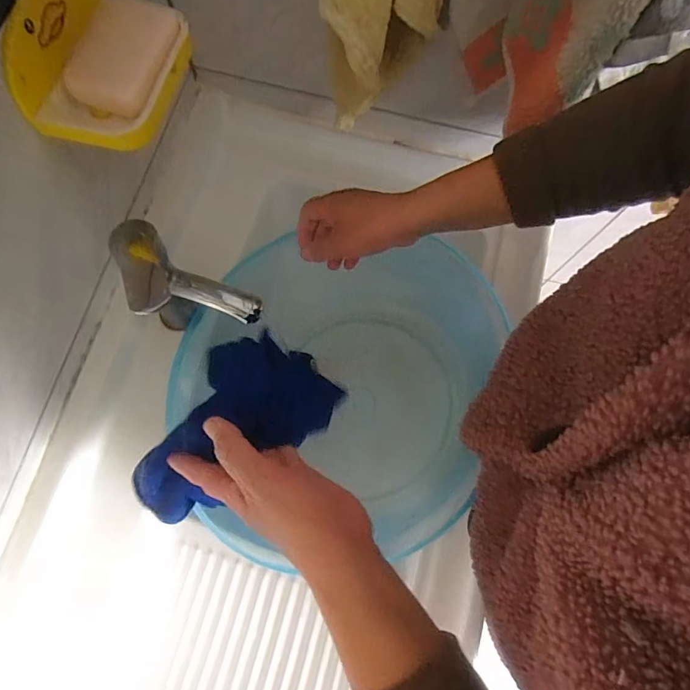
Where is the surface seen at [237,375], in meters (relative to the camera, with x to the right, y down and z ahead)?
(-0.132, 0.038, 0.565)

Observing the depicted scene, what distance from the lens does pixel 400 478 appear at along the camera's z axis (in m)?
0.531

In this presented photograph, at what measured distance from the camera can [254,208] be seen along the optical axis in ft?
1.976

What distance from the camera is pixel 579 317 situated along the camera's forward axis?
241mm

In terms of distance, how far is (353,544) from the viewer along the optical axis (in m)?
0.281

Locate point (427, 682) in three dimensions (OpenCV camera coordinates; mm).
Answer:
(50, 206, 276)

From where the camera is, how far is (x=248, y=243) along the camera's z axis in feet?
1.989

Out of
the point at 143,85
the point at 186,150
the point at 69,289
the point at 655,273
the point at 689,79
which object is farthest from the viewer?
the point at 186,150

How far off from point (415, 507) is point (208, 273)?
0.381 metres

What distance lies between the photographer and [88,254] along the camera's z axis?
490mm

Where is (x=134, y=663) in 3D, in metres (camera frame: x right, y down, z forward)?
(-0.235, 0.356, 0.500)

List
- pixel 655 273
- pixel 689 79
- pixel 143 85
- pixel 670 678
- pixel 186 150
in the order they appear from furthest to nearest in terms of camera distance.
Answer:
pixel 186 150
pixel 143 85
pixel 689 79
pixel 655 273
pixel 670 678

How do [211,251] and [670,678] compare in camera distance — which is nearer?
[670,678]

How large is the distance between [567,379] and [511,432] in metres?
0.039

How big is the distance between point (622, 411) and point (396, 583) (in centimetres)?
19.4

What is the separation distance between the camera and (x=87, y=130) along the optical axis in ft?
1.178

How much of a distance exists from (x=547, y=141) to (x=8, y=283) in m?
0.501

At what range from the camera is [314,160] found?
0.611 m

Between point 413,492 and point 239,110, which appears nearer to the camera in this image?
point 413,492

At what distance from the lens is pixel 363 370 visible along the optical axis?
0.605 m

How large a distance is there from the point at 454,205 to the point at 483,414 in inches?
8.30

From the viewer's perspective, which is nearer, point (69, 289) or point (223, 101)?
point (69, 289)

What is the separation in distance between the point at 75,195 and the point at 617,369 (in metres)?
0.497
